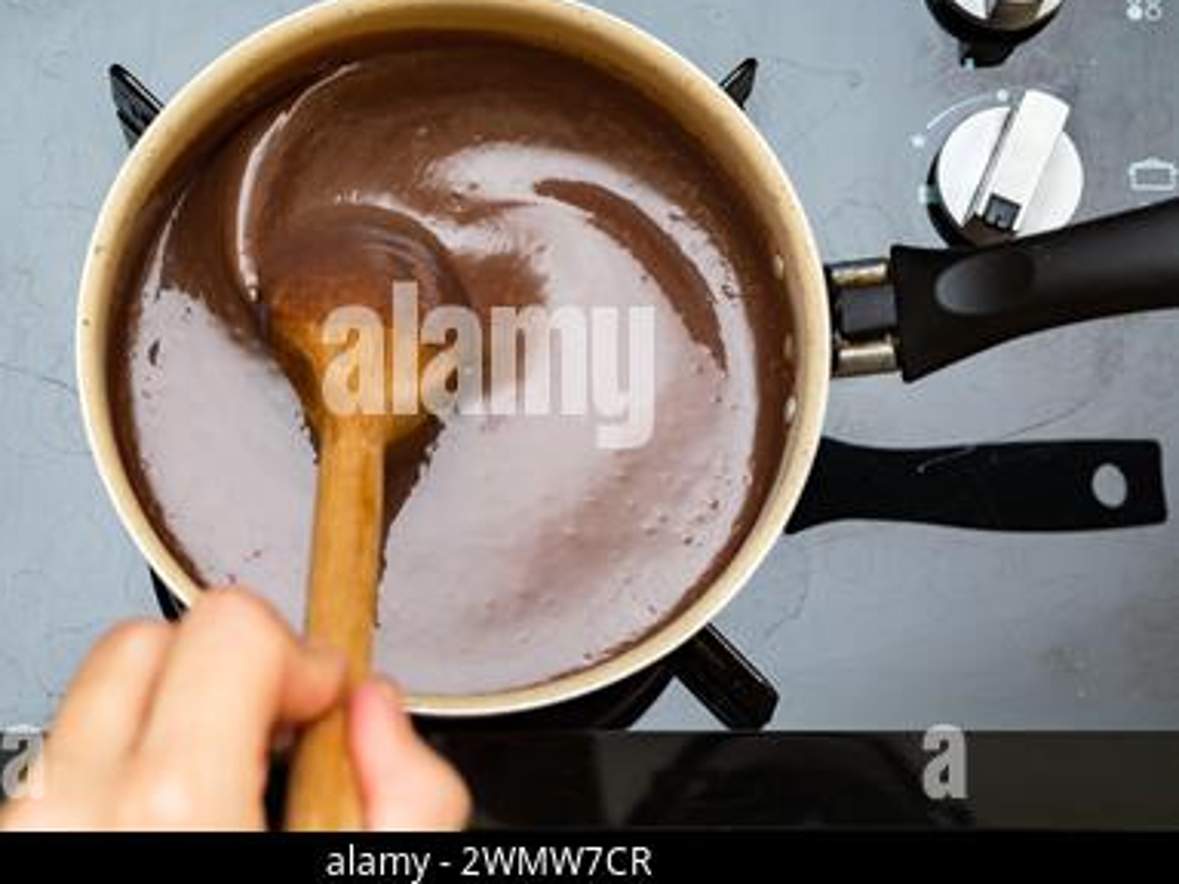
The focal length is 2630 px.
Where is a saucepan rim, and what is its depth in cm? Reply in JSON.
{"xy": [544, 32], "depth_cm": 66.0}
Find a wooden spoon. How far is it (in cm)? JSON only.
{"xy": [348, 440], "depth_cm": 62.8}
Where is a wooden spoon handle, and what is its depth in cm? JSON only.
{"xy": [339, 618], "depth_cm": 58.8}
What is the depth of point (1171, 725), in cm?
69.0
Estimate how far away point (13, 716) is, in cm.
68.7
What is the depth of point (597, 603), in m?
0.65
